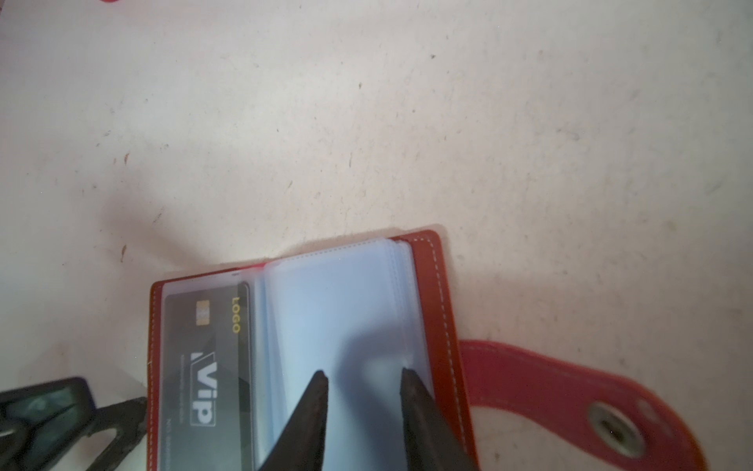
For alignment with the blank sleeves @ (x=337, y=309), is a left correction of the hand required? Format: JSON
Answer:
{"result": true}
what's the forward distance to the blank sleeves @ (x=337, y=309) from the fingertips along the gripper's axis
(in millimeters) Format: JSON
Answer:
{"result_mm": 25}
